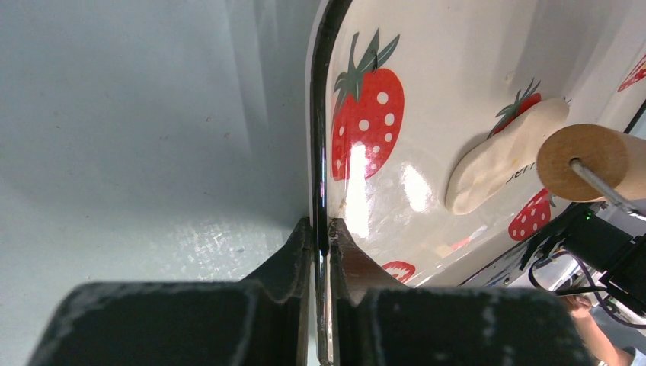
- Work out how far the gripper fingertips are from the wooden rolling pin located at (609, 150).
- 147 mm
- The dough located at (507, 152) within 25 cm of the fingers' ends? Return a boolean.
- True
